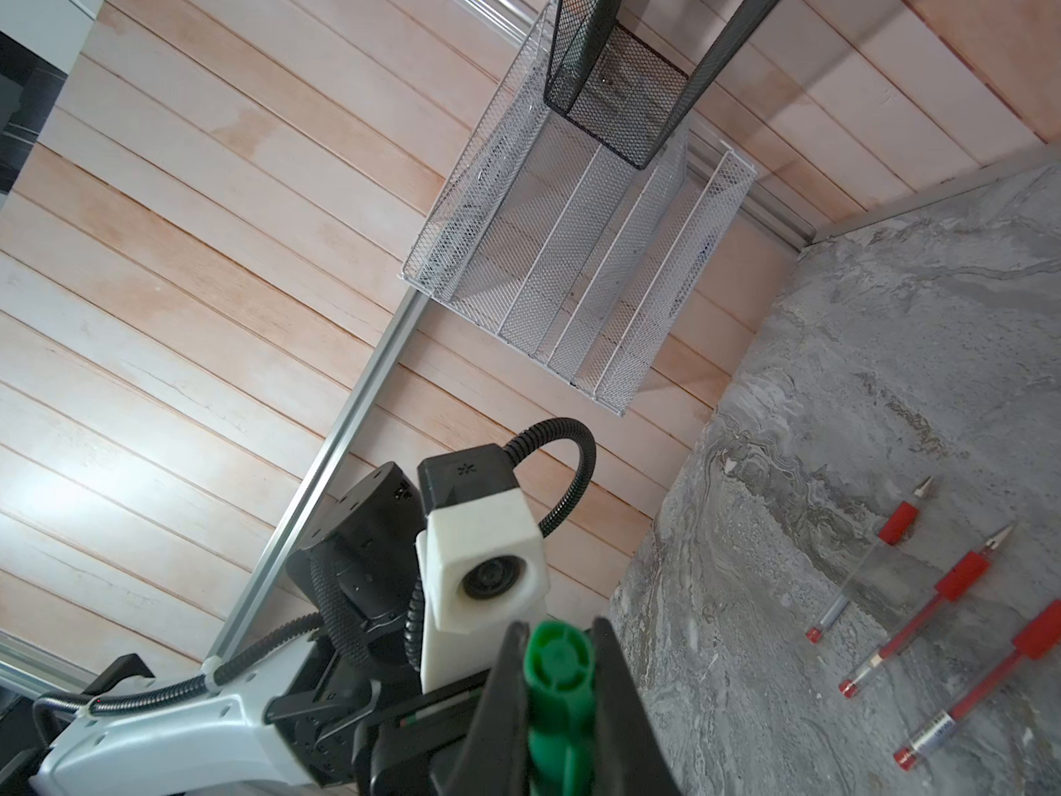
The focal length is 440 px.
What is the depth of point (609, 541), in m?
0.682
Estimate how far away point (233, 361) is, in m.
0.609
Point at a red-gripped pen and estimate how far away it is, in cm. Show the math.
Position in the image: (967, 570)
Edge pixels: (840, 691), (1013, 527)
Size in the image = sqrt((1013 - 840)^2 + (691 - 527)^2) = 238 px
Physical size ≈ 13.7 cm
Distance from the camera = focal length * physical size / size in the image = 440 * 13.7 / 238 = 25.3 cm
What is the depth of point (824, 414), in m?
0.432
